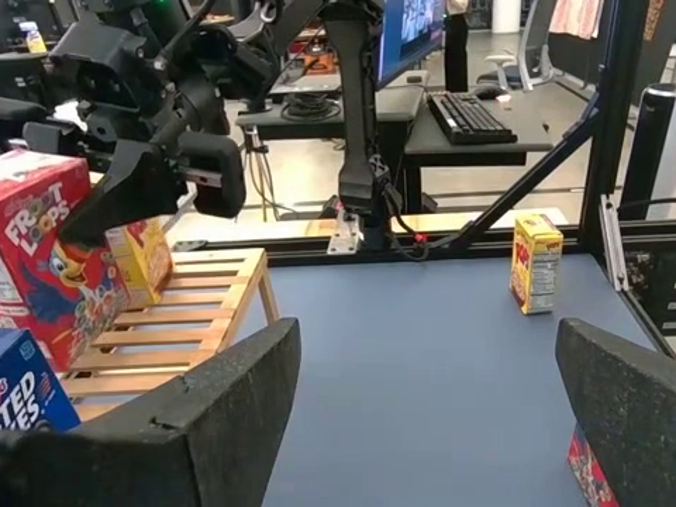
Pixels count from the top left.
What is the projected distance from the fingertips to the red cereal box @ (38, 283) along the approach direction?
Around 141 millimeters forward.
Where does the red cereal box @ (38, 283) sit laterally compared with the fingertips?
Around 211 millimeters left.
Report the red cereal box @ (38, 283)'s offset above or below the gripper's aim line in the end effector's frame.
Move the gripper 47 millimeters down.
